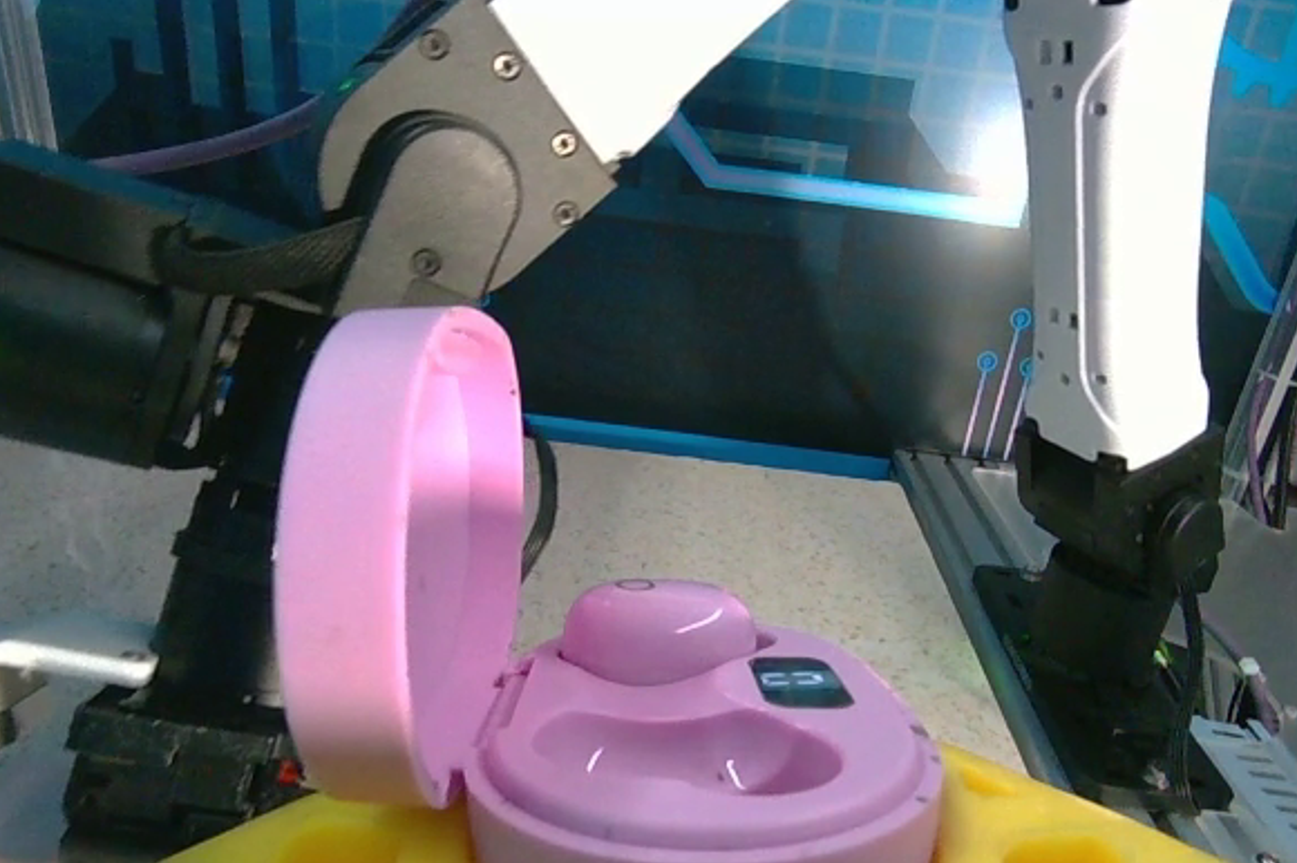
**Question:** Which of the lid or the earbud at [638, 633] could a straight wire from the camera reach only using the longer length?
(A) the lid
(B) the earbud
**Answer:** B

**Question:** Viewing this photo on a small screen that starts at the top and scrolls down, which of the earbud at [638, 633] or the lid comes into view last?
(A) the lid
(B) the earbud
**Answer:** B

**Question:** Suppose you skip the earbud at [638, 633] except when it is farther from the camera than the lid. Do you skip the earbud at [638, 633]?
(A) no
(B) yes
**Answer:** A

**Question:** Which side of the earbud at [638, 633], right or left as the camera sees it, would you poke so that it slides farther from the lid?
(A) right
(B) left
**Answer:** B

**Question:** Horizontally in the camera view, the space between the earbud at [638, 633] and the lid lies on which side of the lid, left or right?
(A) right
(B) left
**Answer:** A

